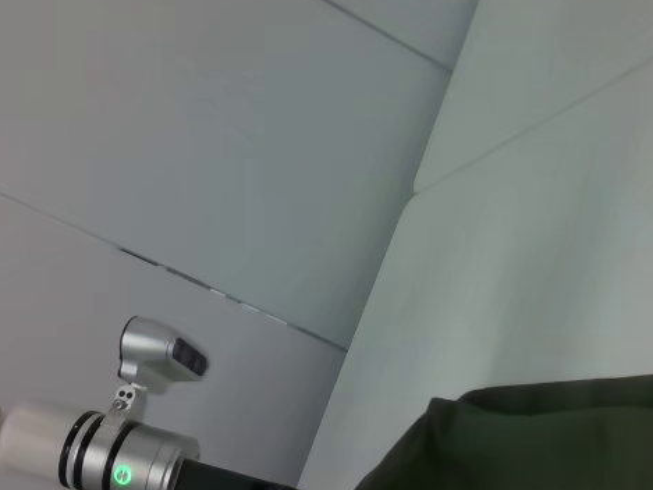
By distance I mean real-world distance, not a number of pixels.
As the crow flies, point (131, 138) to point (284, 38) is 9.3 in.
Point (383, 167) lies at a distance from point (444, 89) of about 5.7 in.
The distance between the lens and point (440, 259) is 33.8 in.
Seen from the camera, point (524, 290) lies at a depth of 25.8 in.
